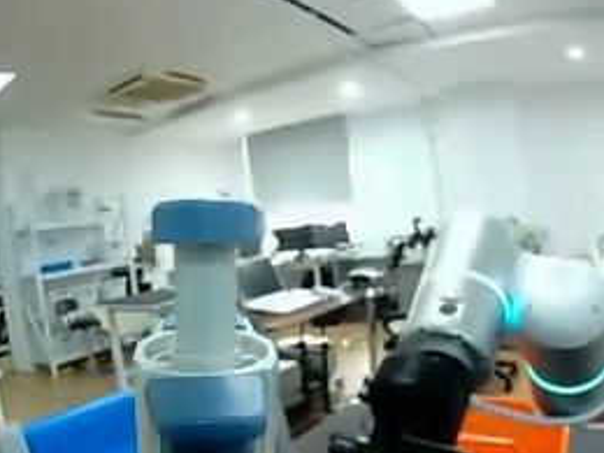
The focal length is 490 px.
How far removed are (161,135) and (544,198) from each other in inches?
180.14

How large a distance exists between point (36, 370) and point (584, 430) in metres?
4.969

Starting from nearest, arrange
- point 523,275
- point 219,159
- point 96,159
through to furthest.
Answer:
point 523,275 < point 96,159 < point 219,159

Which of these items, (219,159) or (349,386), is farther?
(219,159)

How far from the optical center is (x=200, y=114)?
5.209 metres

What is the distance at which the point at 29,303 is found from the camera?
4354 mm

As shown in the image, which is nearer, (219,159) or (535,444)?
(535,444)

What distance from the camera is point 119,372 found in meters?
3.437

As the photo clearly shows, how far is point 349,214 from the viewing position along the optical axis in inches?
243.06

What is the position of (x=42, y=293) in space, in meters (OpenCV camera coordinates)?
(-2.389, 0.582, 4.096)

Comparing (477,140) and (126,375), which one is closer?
(126,375)

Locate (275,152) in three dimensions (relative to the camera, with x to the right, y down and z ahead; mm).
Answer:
(-343, -1023, 6747)

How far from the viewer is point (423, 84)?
16.851 ft

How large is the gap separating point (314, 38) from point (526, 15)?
1731 millimetres

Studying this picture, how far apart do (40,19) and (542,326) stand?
307.3 centimetres

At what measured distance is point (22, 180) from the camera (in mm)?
4414

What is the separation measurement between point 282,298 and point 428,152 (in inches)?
141.11

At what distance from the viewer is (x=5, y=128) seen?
4344mm

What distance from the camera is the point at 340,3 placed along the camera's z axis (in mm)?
3157

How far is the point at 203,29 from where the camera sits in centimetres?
327.6

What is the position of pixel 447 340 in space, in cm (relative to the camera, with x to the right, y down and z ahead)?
(12.6, 9.1, 39.9)

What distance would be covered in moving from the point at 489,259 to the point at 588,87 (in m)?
5.305

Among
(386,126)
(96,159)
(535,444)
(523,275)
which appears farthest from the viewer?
(386,126)
